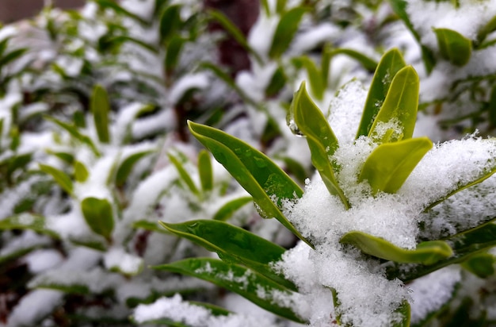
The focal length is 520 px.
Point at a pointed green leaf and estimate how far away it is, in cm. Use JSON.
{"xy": [236, 282], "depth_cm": 15.7}
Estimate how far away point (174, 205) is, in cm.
21.7
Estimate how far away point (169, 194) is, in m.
0.226
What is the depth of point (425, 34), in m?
0.184
